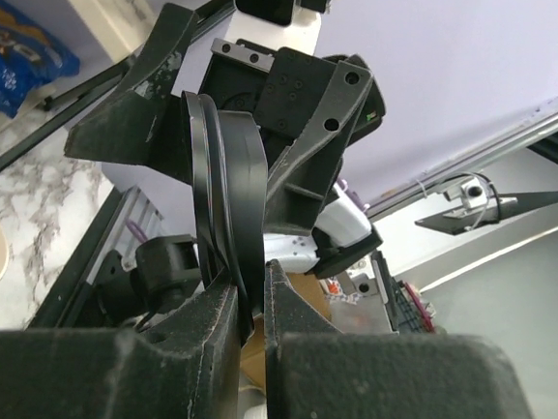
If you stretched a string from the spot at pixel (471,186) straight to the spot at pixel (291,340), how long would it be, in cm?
around 85.0 cm
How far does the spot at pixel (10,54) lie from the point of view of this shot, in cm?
around 42.4 cm
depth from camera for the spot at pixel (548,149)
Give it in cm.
around 336.6 cm
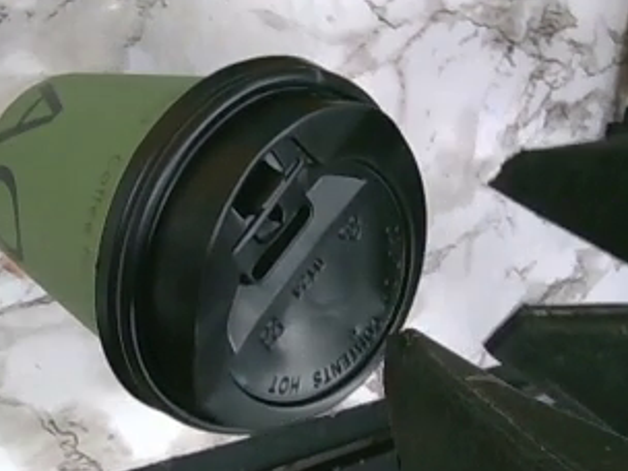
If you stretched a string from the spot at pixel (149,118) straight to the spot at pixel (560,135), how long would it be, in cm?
around 38.2 cm
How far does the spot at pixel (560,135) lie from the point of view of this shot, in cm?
around 50.6 cm
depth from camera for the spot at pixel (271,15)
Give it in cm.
around 31.4 cm
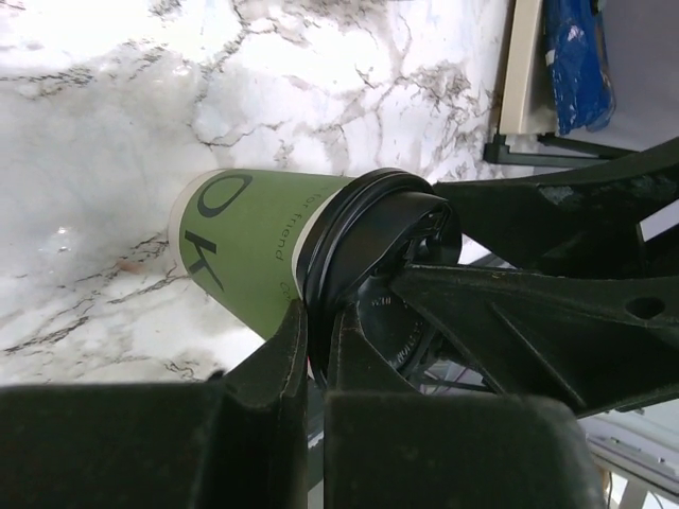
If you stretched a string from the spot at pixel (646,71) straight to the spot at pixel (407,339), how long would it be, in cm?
around 64.9 cm
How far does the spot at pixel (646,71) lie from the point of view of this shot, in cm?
around 58.3 cm
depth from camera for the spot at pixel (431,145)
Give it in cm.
around 38.1 cm
